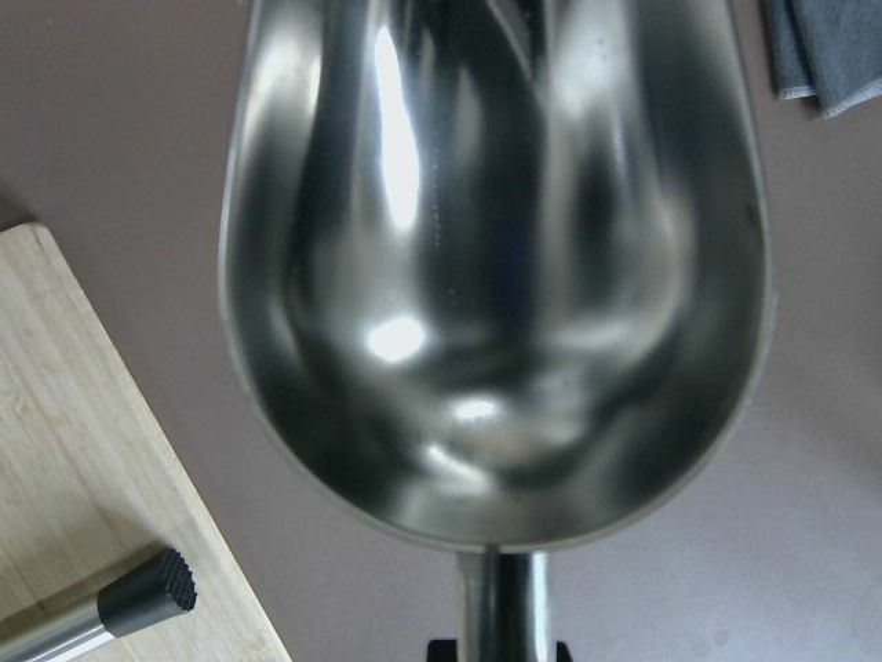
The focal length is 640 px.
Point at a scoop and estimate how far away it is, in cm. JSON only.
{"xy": [494, 244], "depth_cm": 13.3}
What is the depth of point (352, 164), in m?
0.136
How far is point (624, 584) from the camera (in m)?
0.402
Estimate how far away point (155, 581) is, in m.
0.295
